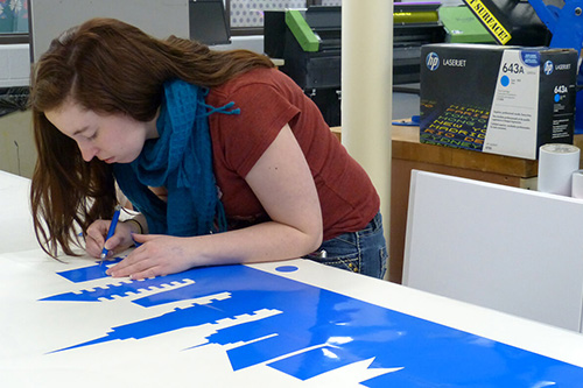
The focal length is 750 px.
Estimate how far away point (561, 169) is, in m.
1.804
